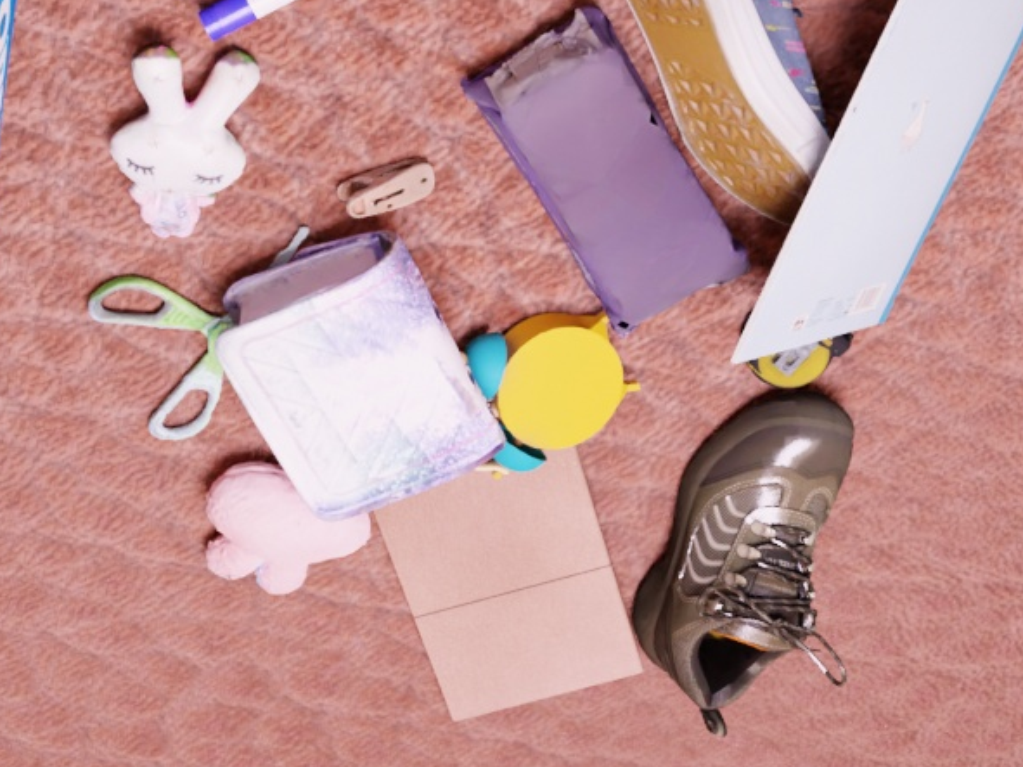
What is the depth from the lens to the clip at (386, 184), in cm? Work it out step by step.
Edges: (338, 200), (434, 170)
Real size across the view ≈ 5.9 cm
Size in pixels = √((434 - 338)² + (200 - 170)²) = 101 px
Focal length ≈ 1590 px
Depth = focal length · real size / size in pixels = 1590 · 5.9 / 101 = 92.9 cm
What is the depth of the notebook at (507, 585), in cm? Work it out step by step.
Edges: (469, 474), (540, 700)
Real size across the view ≈ 16.3 cm
Size in pixels = √((540 - 469)² + (700 - 474)²) = 237 px
Depth = focal length · real size / size in pixels = 1590 · 16.3 / 237 = 109.4 cm
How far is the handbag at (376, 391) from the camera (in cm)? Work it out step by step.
Edges: (289, 257), (411, 496)
Real size across the view ≈ 16.2 cm
Size in pixels = √((411 - 289)² + (496 - 257)²) = 268 px
Depth = focal length · real size / size in pixels = 1590 · 16.2 / 268 = 96.1 cm
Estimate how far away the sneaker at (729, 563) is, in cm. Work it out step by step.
Edges: (738, 408), (725, 733)
Real size across the view ≈ 21.5 cm
Size in pixels = √((738 - 725)² + (733 - 408)²) = 325 px
Depth = focal length · real size / size in pixels = 1590 · 21.5 / 325 = 105.2 cm
